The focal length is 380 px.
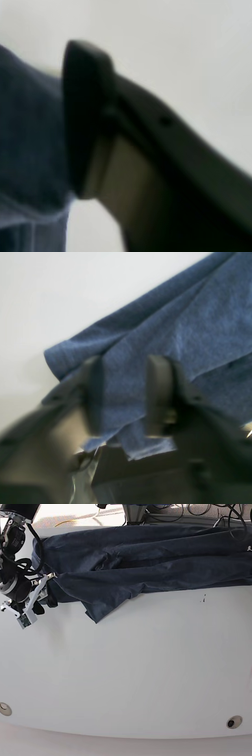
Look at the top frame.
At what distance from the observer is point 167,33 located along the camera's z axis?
0.24 metres

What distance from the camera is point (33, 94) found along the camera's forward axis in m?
0.18

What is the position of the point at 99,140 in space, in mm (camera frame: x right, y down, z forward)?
(-7, 4, 94)

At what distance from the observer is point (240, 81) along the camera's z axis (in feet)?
0.83

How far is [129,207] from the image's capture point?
0.09m

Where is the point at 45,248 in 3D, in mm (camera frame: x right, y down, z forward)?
(-45, 69, 216)

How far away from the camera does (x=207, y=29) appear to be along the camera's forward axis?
0.797 feet

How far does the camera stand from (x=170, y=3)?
235 millimetres

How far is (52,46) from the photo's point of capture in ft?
0.71

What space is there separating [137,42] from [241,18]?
6.3 cm

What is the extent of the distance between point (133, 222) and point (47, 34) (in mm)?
153

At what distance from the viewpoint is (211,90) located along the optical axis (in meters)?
0.25

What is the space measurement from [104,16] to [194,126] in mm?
85

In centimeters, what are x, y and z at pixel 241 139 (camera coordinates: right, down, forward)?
(6.3, 0.7, 25.5)

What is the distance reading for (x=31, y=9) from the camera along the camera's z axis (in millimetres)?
211
